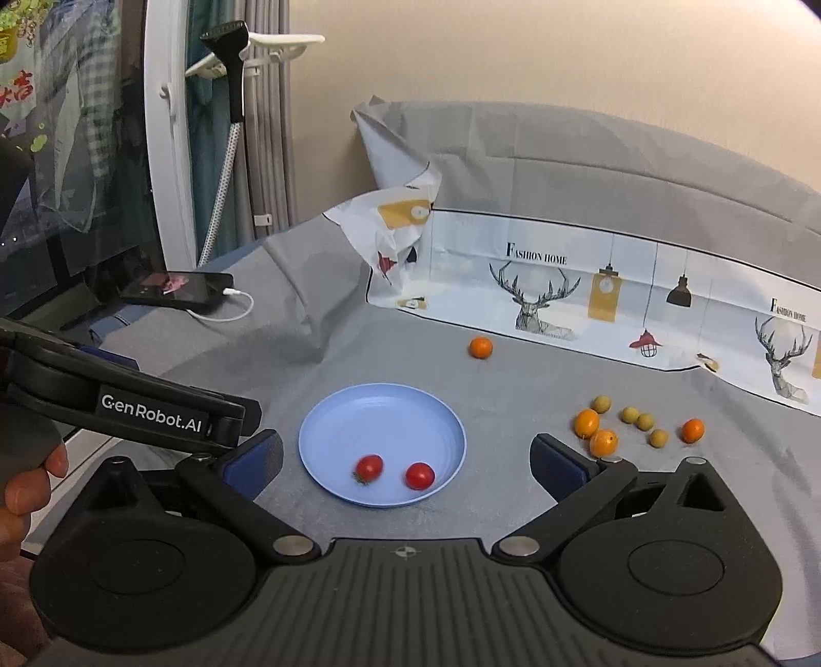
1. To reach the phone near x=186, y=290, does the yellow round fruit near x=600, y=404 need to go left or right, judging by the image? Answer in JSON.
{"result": "left"}
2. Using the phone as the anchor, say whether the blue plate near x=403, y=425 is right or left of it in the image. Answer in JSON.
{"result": "right"}
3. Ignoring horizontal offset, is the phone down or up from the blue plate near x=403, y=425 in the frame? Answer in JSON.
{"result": "up"}
